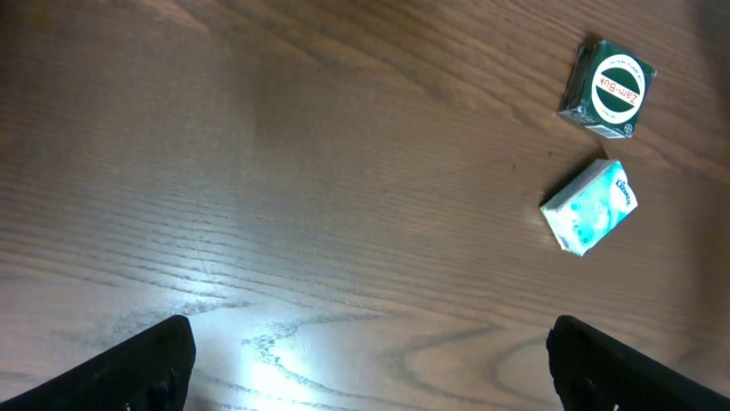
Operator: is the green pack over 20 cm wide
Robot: No
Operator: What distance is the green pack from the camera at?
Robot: 30.7 cm
